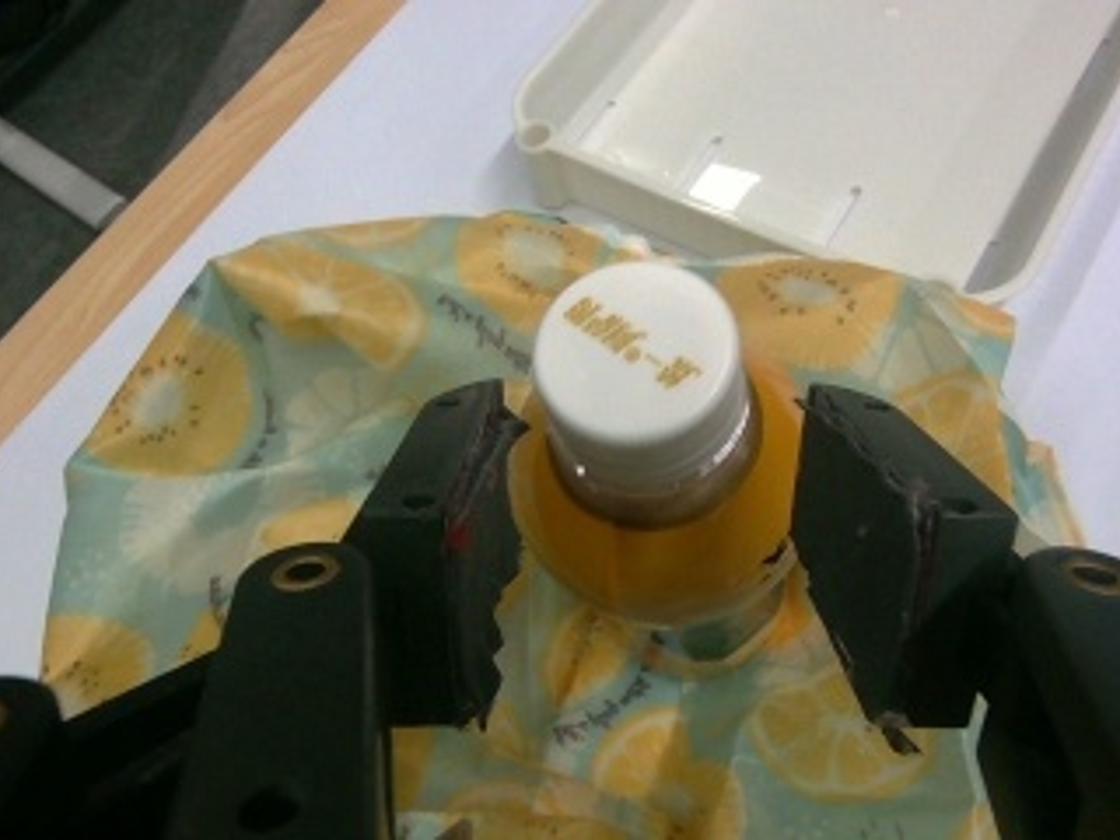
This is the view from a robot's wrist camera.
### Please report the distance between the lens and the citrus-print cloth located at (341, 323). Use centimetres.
20.0 cm

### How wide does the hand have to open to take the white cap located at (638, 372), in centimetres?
2.8 cm

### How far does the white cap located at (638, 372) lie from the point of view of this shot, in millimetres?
107 mm

